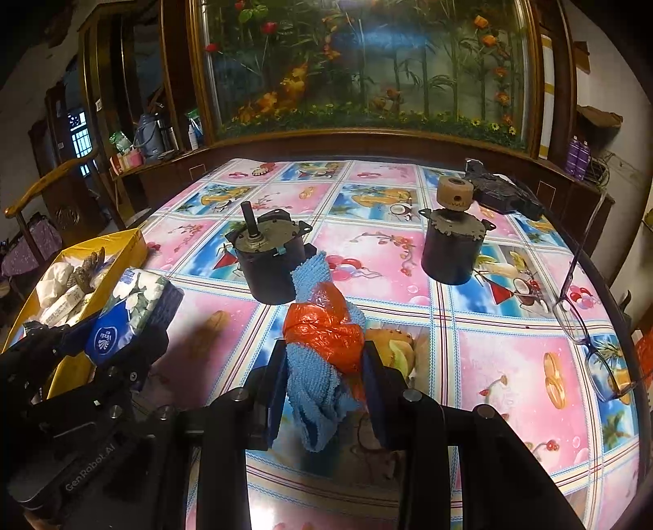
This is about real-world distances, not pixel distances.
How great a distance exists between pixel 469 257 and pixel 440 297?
4.6 centimetres

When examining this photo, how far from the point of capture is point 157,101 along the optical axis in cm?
124.0

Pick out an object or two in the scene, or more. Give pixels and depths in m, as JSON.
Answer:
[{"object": "orange plastic bag", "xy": [327, 330], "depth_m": 0.108}, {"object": "blue cloth", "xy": [314, 391], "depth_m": 0.092}]

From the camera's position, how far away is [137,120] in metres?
1.345

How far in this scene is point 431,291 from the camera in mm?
218

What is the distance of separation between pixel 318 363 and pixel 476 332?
151 mm

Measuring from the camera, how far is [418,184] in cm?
41.2

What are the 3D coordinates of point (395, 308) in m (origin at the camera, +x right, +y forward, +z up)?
(0.063, 0.208, -0.023)

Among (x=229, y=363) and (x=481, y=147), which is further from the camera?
(x=481, y=147)

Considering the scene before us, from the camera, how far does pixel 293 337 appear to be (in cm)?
11.0

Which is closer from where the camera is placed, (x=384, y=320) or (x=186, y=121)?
(x=384, y=320)

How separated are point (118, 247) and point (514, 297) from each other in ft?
1.732

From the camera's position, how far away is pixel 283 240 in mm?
193

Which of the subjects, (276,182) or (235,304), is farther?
(276,182)

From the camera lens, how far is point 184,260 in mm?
293

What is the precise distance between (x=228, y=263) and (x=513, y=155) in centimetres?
133.4

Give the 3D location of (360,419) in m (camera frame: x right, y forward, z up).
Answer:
(0.024, 0.141, -0.087)

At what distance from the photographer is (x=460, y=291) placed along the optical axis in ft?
0.704
